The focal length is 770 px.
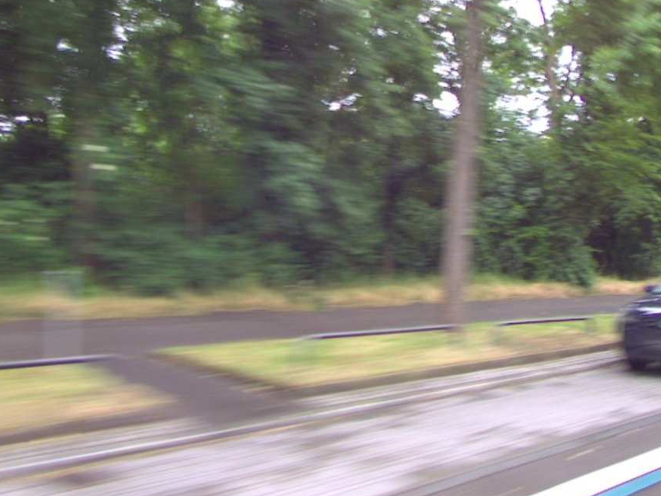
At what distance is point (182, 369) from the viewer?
28.3ft

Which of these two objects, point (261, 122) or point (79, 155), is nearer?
point (79, 155)

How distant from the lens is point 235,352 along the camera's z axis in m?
9.24

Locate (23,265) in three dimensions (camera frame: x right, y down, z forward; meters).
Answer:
(-6.16, 0.32, 14.87)

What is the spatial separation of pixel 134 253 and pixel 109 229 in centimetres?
61

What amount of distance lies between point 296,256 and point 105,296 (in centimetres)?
520

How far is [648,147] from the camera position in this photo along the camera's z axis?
30.3 metres

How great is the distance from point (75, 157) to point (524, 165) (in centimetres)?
1763

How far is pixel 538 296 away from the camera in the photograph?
22051 mm

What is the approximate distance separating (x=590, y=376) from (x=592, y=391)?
49.6 inches

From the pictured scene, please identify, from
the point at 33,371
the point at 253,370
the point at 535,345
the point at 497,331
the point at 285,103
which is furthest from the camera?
the point at 285,103

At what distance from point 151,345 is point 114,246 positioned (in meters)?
3.88

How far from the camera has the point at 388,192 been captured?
20947 millimetres

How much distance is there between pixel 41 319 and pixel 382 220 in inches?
458

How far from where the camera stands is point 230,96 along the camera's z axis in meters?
14.1

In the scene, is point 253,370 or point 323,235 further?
point 323,235

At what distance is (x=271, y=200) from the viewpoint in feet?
53.7

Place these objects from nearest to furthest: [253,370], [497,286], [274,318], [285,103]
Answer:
[253,370] < [274,318] < [285,103] < [497,286]

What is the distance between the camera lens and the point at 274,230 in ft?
56.8

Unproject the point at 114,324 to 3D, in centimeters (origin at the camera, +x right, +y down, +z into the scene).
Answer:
(-329, 112, 1139)

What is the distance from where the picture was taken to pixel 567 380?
9.86 meters

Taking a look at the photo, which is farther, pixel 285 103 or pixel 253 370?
pixel 285 103

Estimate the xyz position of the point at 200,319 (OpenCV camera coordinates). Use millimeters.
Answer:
(-2210, 1159, 12824)
